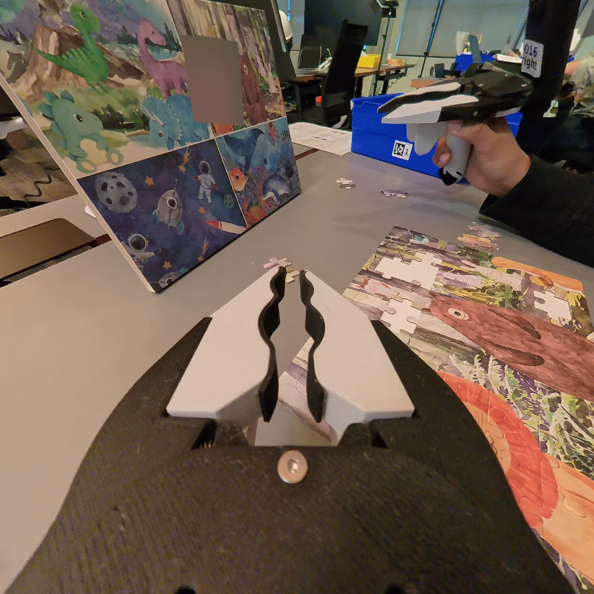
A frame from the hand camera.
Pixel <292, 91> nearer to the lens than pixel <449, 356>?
Nope
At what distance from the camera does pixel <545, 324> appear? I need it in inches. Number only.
9.4
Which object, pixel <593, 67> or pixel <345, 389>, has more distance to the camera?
pixel <593, 67>
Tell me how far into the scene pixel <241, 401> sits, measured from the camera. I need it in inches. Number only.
2.6
